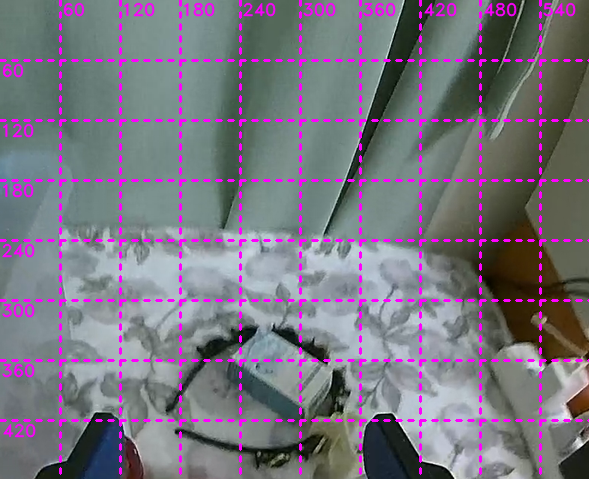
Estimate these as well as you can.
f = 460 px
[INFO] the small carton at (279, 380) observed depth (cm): 33.3
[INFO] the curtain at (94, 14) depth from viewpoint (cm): 29.7
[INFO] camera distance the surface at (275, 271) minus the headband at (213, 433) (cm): 15.3
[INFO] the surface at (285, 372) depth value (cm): 34.1
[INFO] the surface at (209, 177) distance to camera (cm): 45.1
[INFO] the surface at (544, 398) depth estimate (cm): 33.1
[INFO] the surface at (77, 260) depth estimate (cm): 42.7
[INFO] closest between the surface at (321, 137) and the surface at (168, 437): surface at (168, 437)
